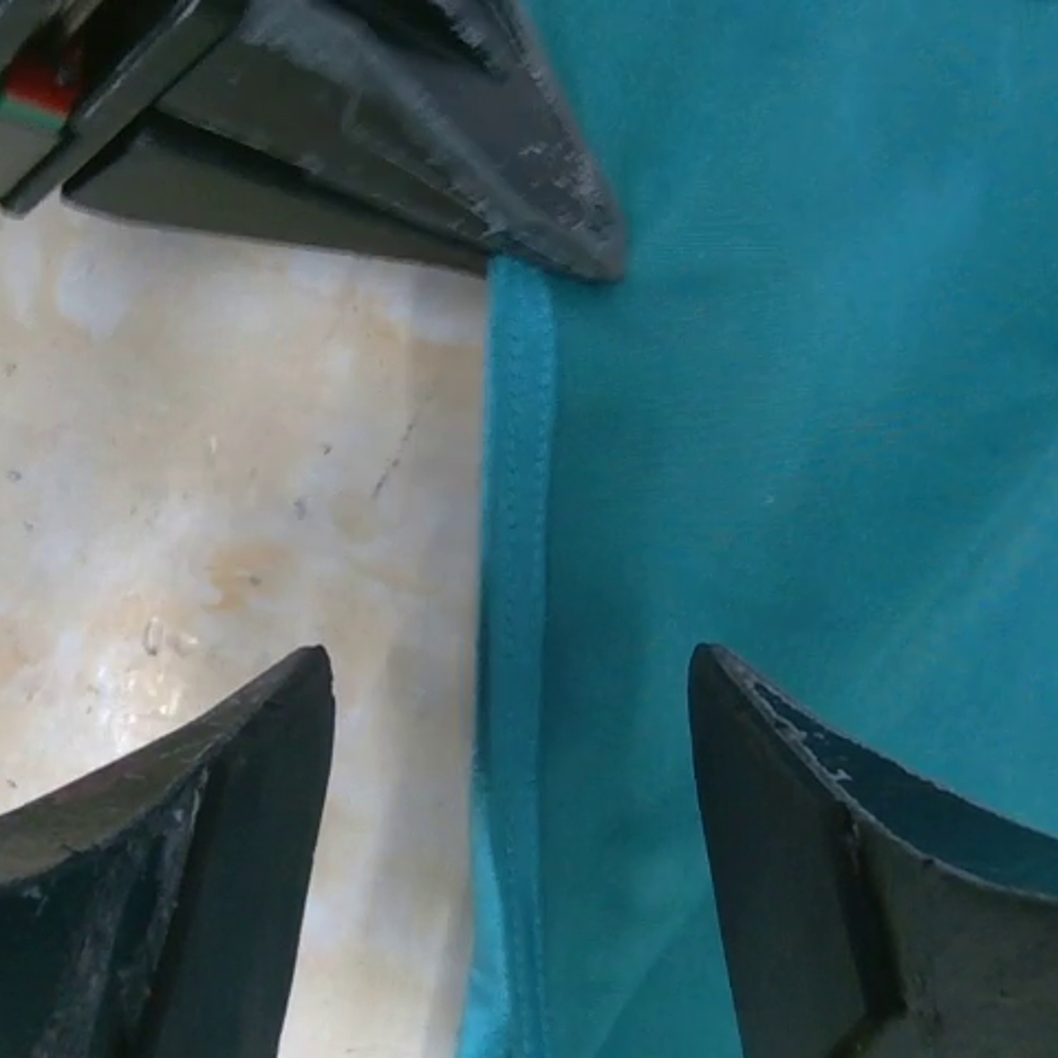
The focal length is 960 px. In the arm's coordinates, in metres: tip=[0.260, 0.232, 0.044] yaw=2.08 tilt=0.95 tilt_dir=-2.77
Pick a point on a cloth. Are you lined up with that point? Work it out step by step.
Cloth: at (979, 439)
Where the gripper would land if lowered vertically: (484, 656)
Offset right in the picture ~ 0.102 m
Offset up in the picture ~ 0.044 m
Picture right, in the arm's axes = (cos(yaw), sin(yaw)) = (cos(2.08), sin(2.08)) = (-0.487, 0.873)
Picture up, in the arm's axes = (-sin(yaw), cos(yaw)) = (-0.873, -0.487)
Move = offset right * picture right + offset up * picture up = 0.102 * (-0.487, 0.873) + 0.044 * (-0.873, -0.487) = (-0.088, 0.068) m
Target = tip + move = (0.260, 0.232) + (-0.088, 0.068) = (0.172, 0.300) m
Distance to move = sqrt((-0.088)**2 + 0.068**2) = 0.111 m
Lined up (within 0.02 m)? 0.111 >= 0.02, so no
